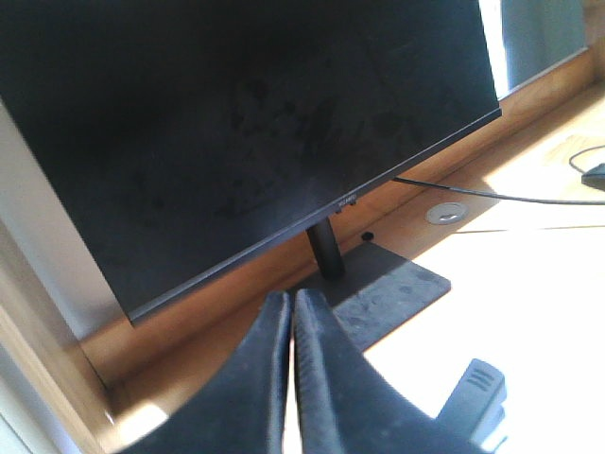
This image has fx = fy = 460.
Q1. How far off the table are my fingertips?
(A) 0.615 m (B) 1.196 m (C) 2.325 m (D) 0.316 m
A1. D

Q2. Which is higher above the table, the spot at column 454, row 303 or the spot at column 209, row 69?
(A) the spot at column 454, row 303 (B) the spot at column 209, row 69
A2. B

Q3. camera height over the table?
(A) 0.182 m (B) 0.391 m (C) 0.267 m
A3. B

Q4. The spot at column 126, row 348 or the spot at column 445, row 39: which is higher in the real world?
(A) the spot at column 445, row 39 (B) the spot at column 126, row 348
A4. A

